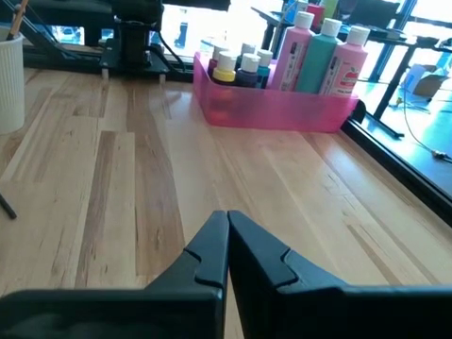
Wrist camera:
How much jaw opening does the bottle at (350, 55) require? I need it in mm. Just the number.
45
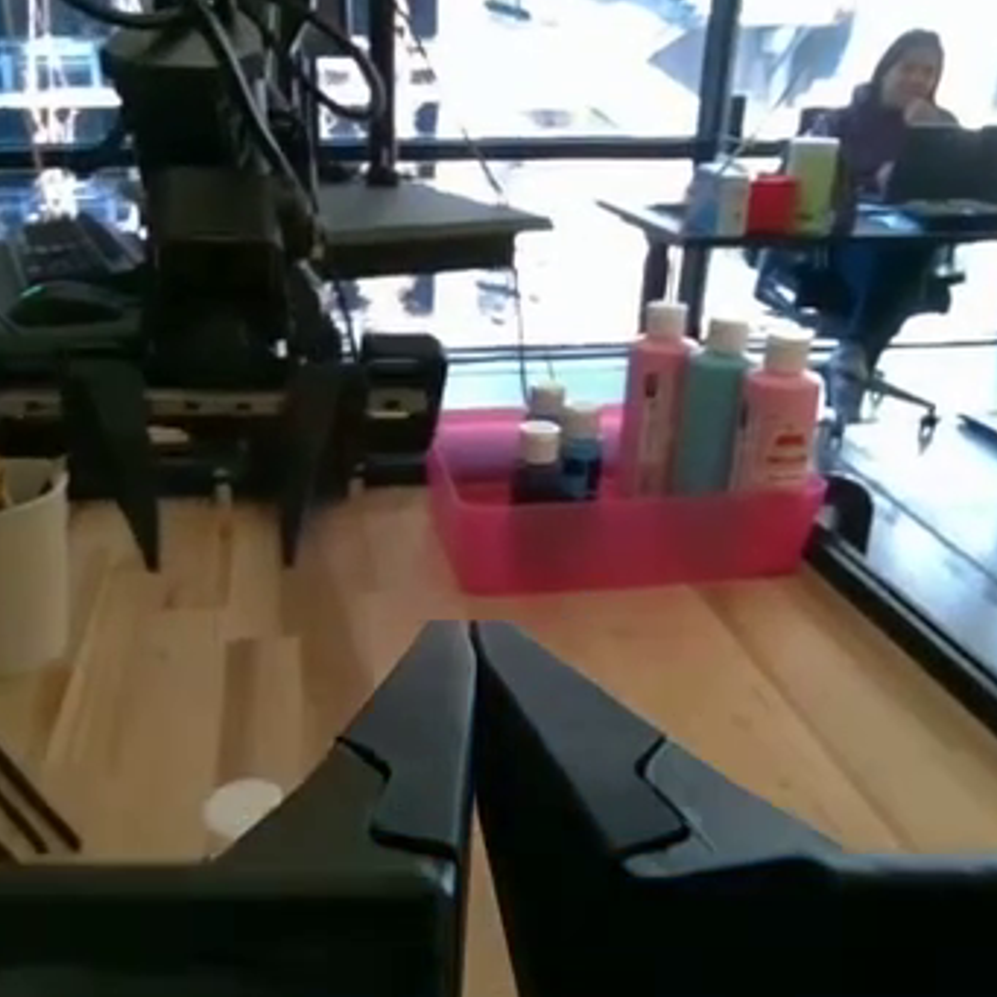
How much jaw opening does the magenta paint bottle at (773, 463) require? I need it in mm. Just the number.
45
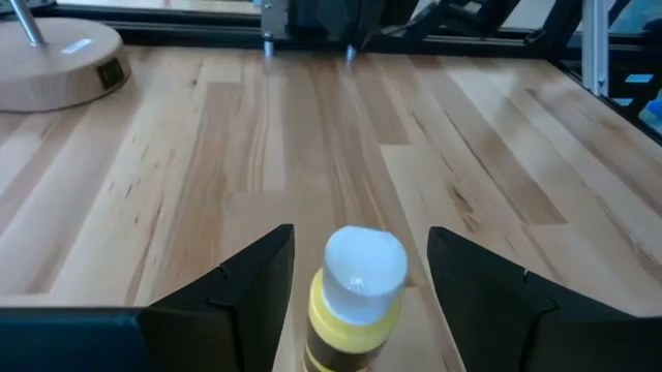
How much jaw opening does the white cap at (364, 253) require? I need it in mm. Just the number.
25
